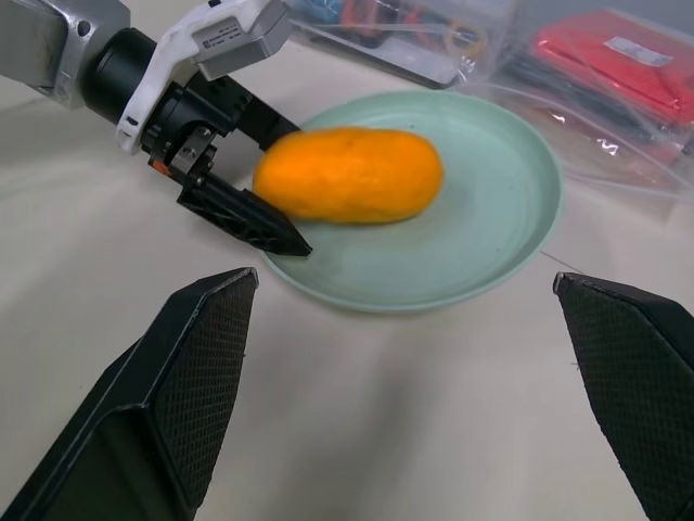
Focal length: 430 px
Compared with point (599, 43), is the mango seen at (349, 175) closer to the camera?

Yes

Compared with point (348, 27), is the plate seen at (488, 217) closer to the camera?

Yes

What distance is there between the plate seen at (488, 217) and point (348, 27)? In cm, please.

28.4

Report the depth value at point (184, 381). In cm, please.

6.5

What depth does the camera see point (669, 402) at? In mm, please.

65

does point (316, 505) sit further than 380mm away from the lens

No

